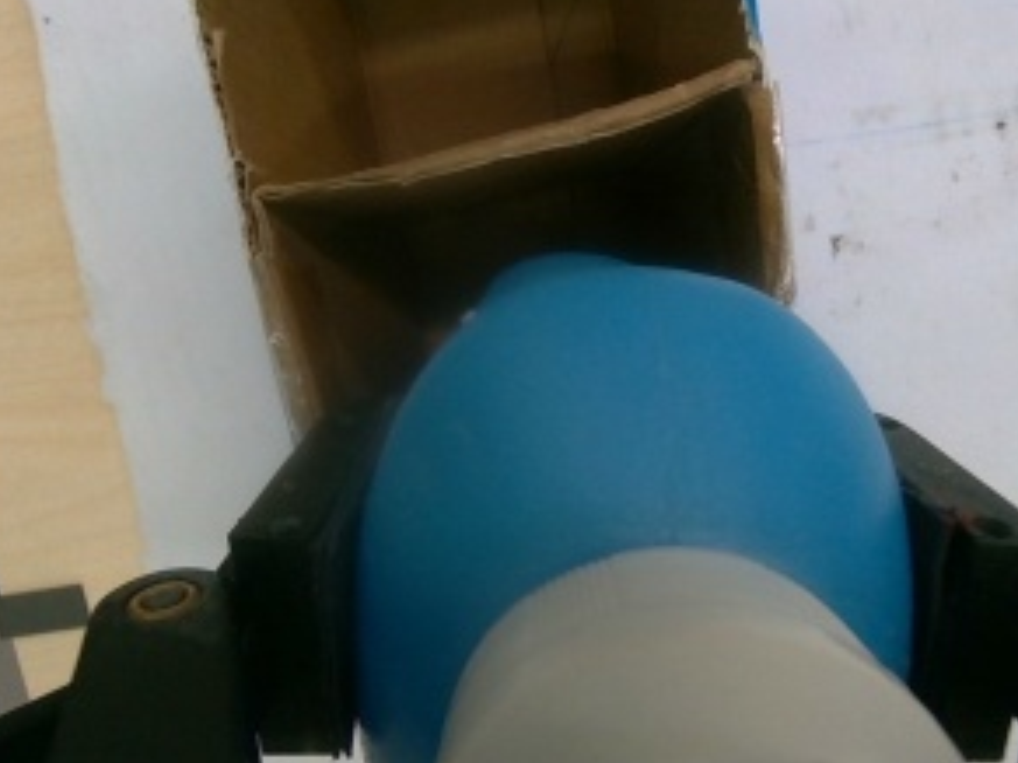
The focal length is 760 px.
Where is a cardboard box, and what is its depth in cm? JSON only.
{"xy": [453, 166], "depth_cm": 14.4}
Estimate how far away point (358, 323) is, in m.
0.20
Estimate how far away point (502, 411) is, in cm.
7.6
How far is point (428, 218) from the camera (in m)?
0.30
